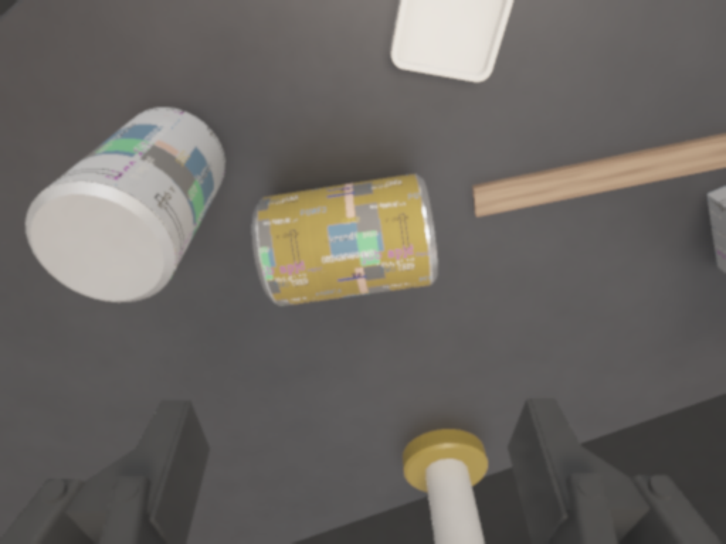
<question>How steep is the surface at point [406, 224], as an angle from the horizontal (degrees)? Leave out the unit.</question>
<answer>38</answer>
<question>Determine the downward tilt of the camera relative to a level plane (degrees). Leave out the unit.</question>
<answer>55</answer>
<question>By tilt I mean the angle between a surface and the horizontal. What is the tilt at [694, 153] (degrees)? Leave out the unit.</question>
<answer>0</answer>
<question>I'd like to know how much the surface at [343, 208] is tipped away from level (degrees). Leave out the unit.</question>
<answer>63</answer>
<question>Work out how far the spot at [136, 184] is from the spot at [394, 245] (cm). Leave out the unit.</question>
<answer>14.0</answer>
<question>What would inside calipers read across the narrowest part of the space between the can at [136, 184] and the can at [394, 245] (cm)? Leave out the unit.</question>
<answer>2.6</answer>
